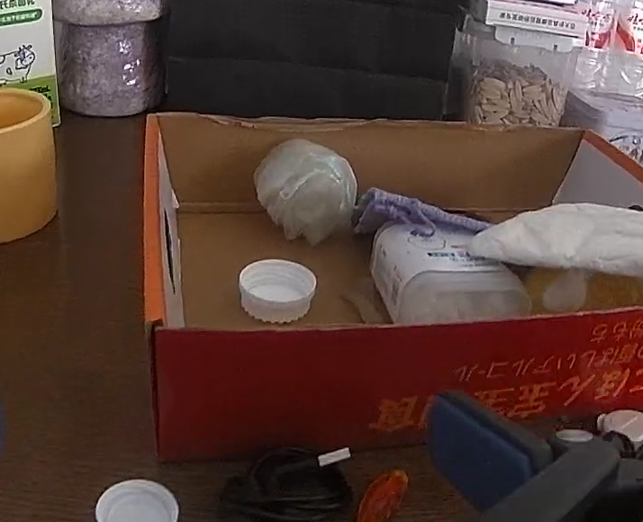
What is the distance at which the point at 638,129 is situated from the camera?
23.47 inches

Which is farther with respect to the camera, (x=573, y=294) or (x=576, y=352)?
(x=573, y=294)

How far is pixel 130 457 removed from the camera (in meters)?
0.26

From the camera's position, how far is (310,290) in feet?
1.17

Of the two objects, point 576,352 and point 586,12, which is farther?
point 586,12

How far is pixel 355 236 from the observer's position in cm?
43.8

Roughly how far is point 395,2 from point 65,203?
0.33 meters

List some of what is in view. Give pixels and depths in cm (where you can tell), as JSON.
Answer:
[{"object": "red cardboard box", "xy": [454, 379]}, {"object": "bath puff", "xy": [305, 190], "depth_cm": 39.6}, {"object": "black cable", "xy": [292, 487]}, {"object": "wipes pack", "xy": [445, 275], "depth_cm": 32.4}, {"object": "white cap", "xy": [278, 291], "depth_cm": 35.5}]

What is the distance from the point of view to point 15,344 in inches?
12.23

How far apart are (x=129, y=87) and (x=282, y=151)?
9.75 inches

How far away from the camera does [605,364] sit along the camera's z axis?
28.4cm

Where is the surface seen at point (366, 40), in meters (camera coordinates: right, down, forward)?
(0.043, -0.193, 0.570)

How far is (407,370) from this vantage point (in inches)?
10.00

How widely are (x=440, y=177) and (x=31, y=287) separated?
28.6 centimetres

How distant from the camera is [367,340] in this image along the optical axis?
0.789ft

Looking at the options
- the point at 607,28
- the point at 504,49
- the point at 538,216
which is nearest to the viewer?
the point at 538,216

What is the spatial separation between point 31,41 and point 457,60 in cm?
38.5

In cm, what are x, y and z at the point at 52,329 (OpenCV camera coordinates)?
(-13.7, 3.6, 32.4)
